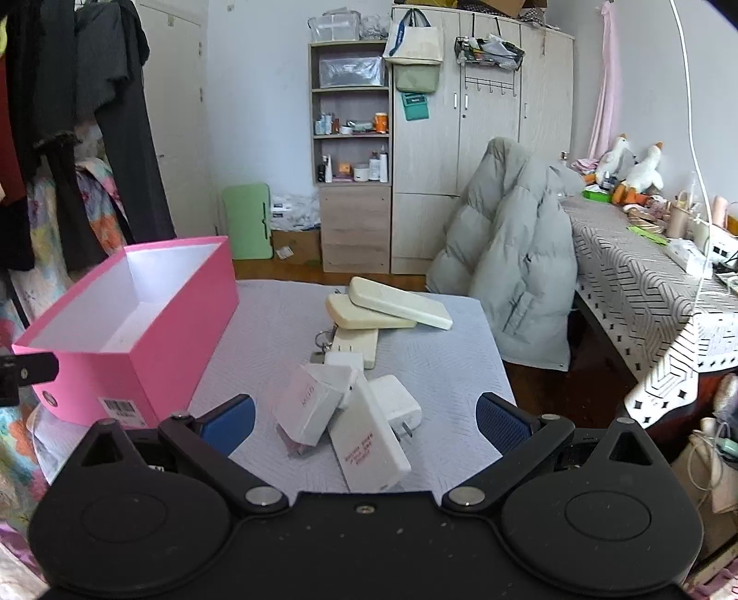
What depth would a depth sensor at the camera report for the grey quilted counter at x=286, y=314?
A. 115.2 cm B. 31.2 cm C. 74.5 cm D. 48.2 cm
D. 48.2 cm
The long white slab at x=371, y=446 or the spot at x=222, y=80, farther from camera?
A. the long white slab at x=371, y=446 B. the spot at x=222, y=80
B. the spot at x=222, y=80
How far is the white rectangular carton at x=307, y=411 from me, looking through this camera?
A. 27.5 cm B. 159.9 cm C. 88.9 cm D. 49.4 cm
A. 27.5 cm
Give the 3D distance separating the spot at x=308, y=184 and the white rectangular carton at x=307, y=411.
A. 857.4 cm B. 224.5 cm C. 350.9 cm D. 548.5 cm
B. 224.5 cm
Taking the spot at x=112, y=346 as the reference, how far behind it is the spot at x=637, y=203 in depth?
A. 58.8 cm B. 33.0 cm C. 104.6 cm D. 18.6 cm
A. 58.8 cm
